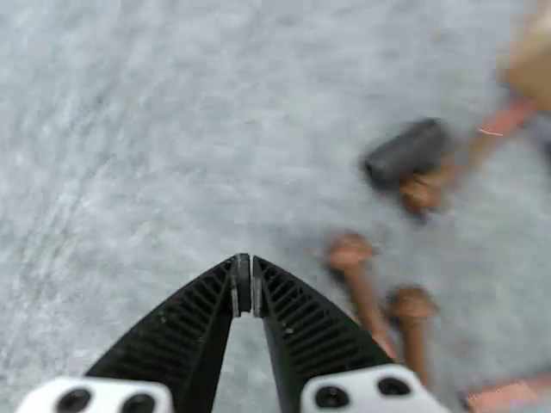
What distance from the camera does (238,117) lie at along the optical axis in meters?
0.155

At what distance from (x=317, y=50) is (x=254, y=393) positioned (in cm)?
14.4

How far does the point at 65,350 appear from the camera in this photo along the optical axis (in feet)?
0.496

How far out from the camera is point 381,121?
165 mm

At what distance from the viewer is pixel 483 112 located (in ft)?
0.560

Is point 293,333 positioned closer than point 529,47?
Yes

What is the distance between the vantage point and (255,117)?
6.13 inches

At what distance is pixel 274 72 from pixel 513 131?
0.108 meters

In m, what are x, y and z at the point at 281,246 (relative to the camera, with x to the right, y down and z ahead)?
(0.007, 0.019, 0.160)

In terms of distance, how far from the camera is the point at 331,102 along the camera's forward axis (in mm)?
161

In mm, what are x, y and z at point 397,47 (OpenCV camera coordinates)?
(55, -64, 164)

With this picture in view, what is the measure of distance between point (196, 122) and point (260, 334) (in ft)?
0.295

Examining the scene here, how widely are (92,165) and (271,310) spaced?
9.2cm

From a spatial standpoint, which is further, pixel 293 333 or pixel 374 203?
pixel 374 203

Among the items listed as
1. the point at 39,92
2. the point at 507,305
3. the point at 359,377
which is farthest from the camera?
the point at 507,305

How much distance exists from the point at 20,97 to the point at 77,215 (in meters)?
0.047

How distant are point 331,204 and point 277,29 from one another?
7.4 centimetres

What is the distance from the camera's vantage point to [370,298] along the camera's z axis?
156 millimetres

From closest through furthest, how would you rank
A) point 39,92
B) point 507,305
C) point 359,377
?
point 359,377, point 39,92, point 507,305

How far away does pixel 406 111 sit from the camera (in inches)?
6.52

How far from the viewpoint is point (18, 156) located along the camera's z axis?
5.71 inches

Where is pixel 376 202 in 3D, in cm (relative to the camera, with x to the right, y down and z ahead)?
(4.7, 0.1, 16.6)
